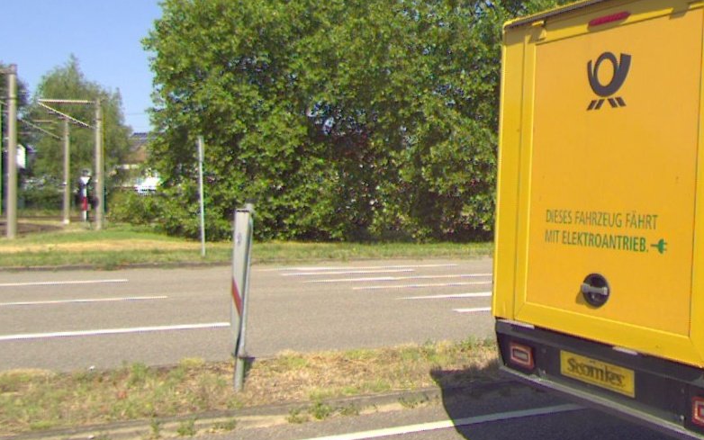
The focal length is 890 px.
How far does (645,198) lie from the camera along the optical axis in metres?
2.73

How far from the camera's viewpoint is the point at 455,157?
2.69m

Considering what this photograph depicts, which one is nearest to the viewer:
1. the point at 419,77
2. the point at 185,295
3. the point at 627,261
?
the point at 627,261

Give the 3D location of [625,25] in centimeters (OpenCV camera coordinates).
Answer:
(85, -58, 267)

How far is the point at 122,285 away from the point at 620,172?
1337cm

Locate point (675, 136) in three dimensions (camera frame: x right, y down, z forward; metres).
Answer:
(1.05, -0.26, 2.76)

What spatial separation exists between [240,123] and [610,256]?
47671mm

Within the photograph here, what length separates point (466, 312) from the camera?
262 centimetres

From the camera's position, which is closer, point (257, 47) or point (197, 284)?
point (197, 284)

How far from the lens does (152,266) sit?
63.4ft

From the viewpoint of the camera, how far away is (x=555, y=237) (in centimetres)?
259

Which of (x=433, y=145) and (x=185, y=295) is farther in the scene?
(x=185, y=295)

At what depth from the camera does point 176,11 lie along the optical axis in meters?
45.7

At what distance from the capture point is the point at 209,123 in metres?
44.1

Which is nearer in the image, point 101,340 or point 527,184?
point 527,184

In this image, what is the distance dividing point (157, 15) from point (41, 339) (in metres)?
39.7

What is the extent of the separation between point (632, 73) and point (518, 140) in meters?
0.48

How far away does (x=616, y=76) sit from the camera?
268 centimetres

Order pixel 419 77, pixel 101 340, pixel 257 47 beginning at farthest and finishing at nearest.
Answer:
pixel 257 47
pixel 101 340
pixel 419 77

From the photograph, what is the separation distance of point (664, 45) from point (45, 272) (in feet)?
55.2

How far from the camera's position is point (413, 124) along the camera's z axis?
2.94 meters

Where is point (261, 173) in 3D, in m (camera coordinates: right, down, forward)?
(-4.22, -2.17, 43.76)

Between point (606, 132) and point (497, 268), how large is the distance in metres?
0.56
